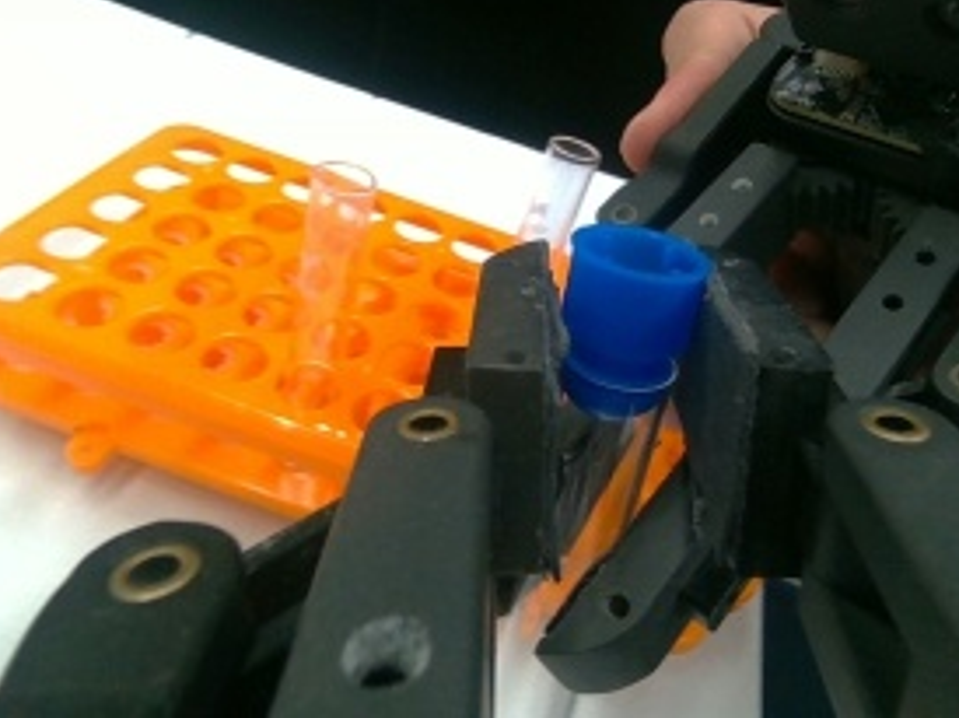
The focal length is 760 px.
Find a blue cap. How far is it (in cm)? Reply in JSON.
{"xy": [635, 274], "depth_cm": 9.2}
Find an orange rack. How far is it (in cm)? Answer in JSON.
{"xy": [120, 309], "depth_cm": 21.9}
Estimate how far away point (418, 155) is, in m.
0.408
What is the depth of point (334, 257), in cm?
18.4
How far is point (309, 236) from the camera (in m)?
0.181
